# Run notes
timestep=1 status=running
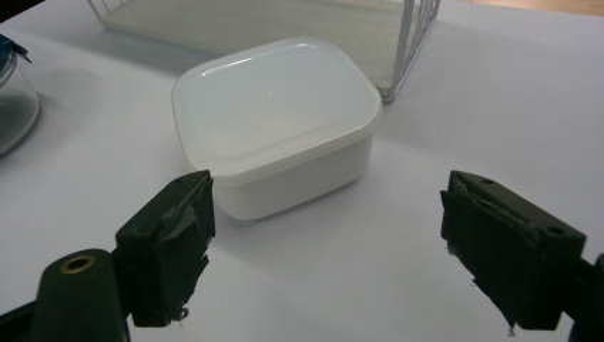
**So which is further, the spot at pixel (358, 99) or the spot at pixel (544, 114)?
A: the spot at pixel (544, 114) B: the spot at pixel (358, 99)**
A: the spot at pixel (544, 114)

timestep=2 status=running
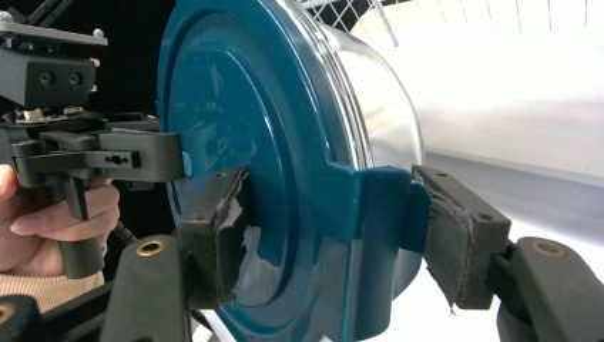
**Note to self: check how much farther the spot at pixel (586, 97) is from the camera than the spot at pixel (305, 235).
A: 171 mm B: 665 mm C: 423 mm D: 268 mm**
A: 171 mm

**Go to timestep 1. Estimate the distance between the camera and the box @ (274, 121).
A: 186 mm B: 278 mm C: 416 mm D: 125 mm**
A: 186 mm

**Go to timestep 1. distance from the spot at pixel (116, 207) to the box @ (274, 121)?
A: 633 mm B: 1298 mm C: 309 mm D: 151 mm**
D: 151 mm

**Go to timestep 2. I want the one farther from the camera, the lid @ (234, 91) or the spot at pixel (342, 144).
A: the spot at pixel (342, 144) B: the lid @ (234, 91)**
B: the lid @ (234, 91)

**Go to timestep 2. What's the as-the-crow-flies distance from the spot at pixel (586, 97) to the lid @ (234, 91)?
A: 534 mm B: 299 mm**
B: 299 mm

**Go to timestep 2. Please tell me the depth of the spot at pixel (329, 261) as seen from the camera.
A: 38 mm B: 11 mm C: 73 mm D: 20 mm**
C: 73 mm

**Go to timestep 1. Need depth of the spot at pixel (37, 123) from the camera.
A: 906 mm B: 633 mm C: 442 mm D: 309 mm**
D: 309 mm

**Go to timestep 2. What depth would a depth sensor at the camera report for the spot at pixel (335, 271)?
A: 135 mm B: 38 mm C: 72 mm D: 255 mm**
C: 72 mm

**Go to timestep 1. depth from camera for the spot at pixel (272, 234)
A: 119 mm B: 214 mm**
B: 214 mm

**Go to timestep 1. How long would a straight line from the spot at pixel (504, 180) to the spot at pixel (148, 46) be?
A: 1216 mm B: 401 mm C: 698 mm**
B: 401 mm

